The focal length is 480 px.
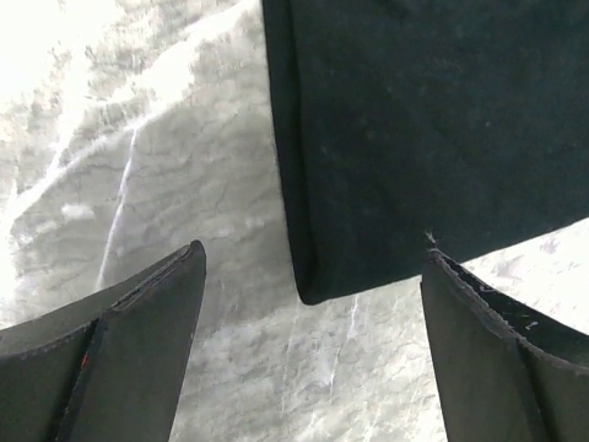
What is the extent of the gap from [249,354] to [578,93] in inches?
7.93

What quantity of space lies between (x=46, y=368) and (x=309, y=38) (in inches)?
5.56

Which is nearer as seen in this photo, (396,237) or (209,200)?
(209,200)

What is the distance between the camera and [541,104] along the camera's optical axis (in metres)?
0.22

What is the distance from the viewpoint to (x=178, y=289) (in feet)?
0.42

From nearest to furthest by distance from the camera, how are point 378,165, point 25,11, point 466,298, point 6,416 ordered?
point 6,416
point 466,298
point 25,11
point 378,165

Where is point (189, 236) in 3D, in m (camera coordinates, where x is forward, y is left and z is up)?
(0.173, 0.037, -0.005)

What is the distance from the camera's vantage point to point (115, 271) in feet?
0.54

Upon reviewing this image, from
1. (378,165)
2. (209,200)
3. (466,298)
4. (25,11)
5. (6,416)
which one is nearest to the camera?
(6,416)

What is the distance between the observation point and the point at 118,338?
0.09 meters

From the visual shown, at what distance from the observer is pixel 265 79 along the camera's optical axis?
174 millimetres

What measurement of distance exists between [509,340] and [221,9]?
0.455 feet

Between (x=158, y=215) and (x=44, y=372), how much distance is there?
0.325ft

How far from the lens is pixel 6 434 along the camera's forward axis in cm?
6.6

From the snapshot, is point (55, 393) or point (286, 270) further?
point (286, 270)

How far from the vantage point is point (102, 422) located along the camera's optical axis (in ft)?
0.29

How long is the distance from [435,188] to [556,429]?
0.510 ft

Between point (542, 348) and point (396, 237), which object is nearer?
point (542, 348)

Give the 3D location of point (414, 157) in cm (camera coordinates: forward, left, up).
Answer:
(20.0, -5.1, 2.7)

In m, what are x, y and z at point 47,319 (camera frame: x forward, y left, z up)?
(0.093, 0.045, -0.018)

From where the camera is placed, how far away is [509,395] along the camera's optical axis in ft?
0.25

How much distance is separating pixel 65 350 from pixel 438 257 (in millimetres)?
95

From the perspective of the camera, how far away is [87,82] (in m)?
0.15
